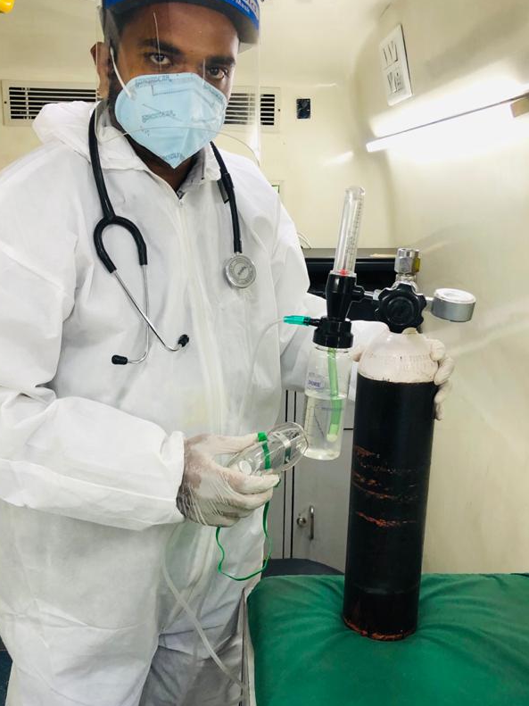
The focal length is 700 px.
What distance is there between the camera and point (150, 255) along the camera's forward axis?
1.36 meters

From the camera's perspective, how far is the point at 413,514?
1.10m

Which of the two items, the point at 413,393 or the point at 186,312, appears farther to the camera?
the point at 186,312

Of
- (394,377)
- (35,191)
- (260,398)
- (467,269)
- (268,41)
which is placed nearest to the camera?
(394,377)

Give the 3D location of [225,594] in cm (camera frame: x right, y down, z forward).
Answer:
(-9, 55, 156)

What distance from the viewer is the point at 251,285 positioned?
1478 millimetres

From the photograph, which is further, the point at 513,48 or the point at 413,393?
the point at 513,48

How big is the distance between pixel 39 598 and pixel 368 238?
2.14 metres

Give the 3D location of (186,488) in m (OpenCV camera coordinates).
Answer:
(-0.14, 0.24, 1.21)

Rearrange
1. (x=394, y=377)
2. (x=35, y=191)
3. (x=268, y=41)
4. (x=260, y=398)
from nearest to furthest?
(x=394, y=377), (x=35, y=191), (x=260, y=398), (x=268, y=41)

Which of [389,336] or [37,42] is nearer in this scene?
[389,336]

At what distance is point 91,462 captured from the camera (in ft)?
3.80

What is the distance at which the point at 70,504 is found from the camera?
116cm

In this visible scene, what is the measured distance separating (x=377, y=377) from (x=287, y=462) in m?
0.32

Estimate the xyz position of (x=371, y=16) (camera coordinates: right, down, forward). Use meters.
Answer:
(0.36, -1.12, 2.39)

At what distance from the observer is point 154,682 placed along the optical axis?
5.10 ft

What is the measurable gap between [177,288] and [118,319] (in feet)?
0.46

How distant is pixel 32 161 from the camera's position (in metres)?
1.30

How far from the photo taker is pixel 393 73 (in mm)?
2354

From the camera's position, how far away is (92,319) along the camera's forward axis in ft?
4.15

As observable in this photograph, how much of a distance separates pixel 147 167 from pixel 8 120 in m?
1.72

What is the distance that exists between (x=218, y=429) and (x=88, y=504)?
33 centimetres

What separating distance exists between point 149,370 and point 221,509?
0.30 m
